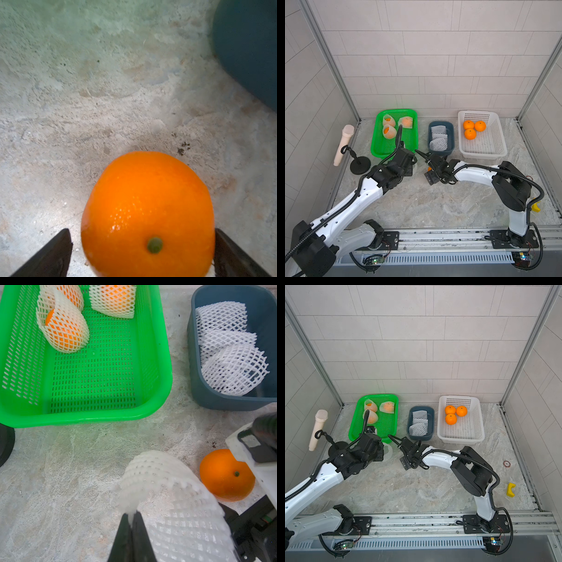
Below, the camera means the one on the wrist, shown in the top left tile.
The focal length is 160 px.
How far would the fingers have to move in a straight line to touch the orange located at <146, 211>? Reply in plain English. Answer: Right now, the orange located at <146, 211> is 36 mm from the gripper tips.
